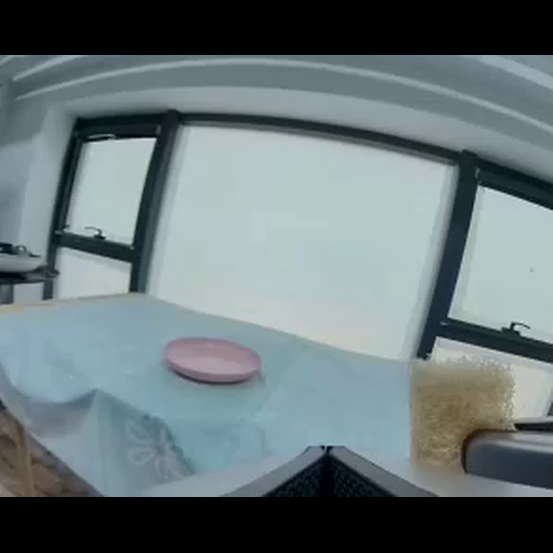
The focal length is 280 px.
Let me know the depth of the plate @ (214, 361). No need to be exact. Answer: It's roughly 72 centimeters from the lens.
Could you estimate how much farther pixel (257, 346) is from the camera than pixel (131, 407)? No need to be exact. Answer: by 47 centimeters
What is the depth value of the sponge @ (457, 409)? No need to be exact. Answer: Roughly 10 centimeters from the viewpoint.
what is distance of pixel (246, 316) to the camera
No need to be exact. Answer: I'd estimate 158 centimeters.
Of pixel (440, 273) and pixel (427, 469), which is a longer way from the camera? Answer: Pixel (440, 273) is further.
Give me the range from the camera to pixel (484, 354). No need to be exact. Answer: About 120 centimeters from the camera.
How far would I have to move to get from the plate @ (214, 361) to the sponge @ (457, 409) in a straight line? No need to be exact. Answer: It's about 69 centimeters.
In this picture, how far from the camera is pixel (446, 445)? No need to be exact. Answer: Pixel (446, 445) sits about 10 centimeters away.
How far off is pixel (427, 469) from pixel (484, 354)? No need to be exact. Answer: Somewhere around 152 centimeters.
